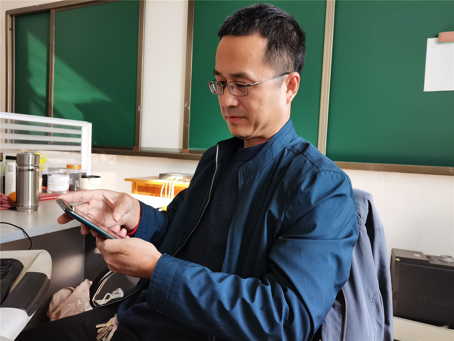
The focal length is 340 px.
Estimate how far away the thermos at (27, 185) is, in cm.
120.4
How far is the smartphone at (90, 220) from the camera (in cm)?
62.4
